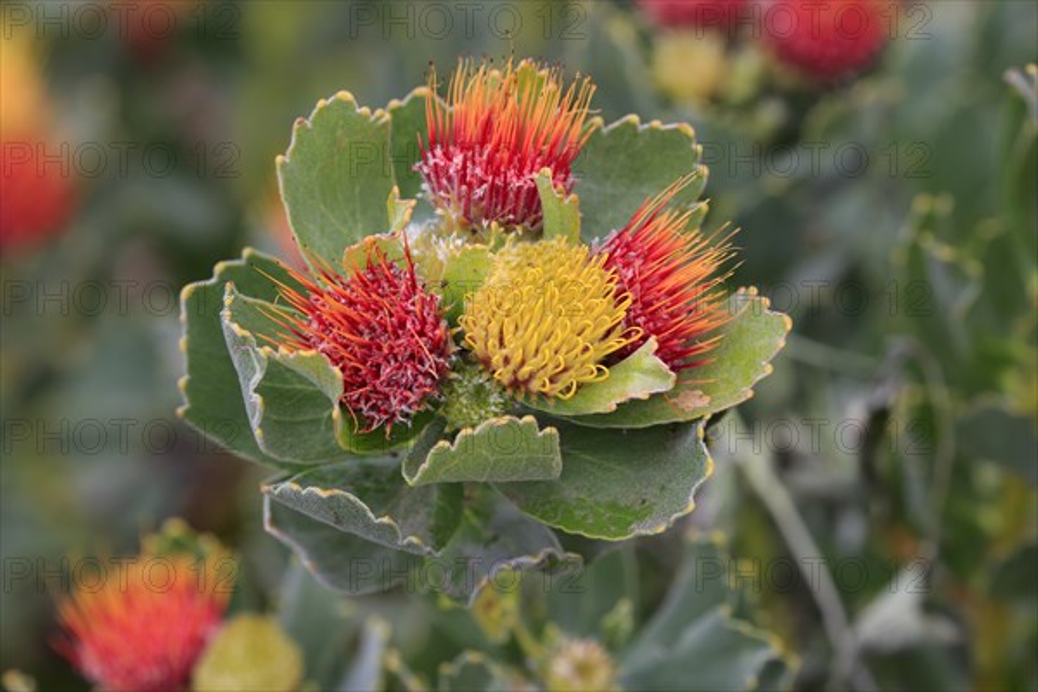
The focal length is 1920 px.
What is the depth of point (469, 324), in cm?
33.6
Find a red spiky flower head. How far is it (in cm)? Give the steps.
Pixel: (670, 281)
Edge pixels: (653, 199), (689, 367)
Span in the image = √((689 - 653)² + (367 - 199)²) = 172 px
Real span ≈ 3.1 cm
Depth = focal length × real span / span in the image = 1920 × 3.1 / 172 = 34.6 cm
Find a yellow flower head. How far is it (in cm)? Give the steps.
Pixel: (547, 319)
Edge pixels: (466, 343), (628, 296)
Span in the image = √((628 - 466)² + (343 - 296)²) = 169 px
Real span ≈ 2.9 cm
Depth = focal length × real span / span in the image = 1920 × 2.9 / 169 = 32.9 cm
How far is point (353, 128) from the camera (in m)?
0.356
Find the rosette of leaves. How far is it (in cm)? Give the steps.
Pixel: (473, 421)
Edge pixels: (182, 410), (753, 291)
Span in the image = √((753 - 182)² + (410 - 291)²) = 583 px
Real span ≈ 10.5 cm
Depth = focal length × real span / span in the image = 1920 × 10.5 / 583 = 34.6 cm
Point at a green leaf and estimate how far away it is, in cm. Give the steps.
Pixel: (215, 357)
Edge pixels: (217, 440), (229, 262)
Span in the image = √((229 - 217)² + (440 - 262)²) = 178 px
Real span ≈ 3.4 cm
Depth = focal length × real span / span in the image = 1920 × 3.4 / 178 = 36.7 cm
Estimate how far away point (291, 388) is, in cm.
34.8
